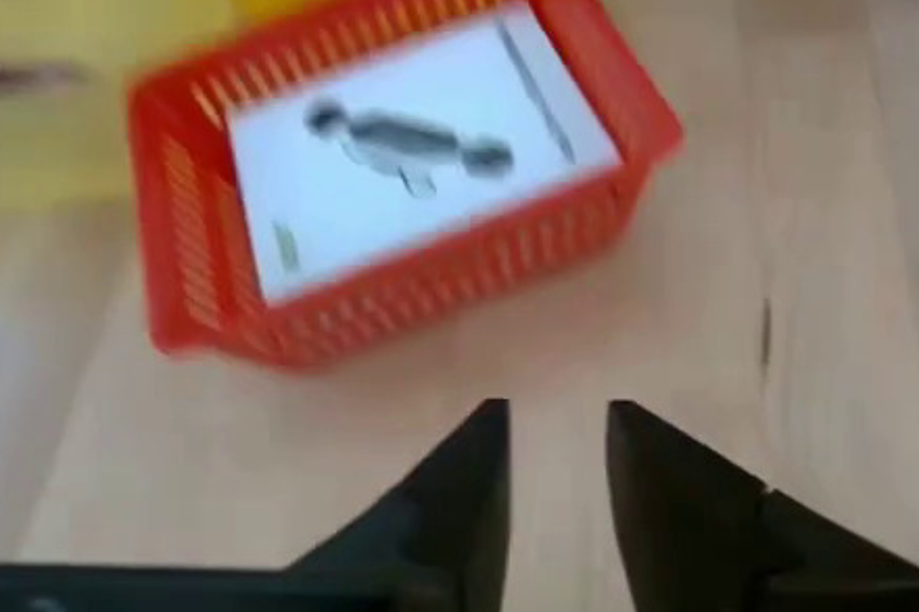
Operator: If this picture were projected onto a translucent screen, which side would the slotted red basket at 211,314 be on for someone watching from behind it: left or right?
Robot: Right.
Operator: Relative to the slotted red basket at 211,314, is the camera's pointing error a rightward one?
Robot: Yes.
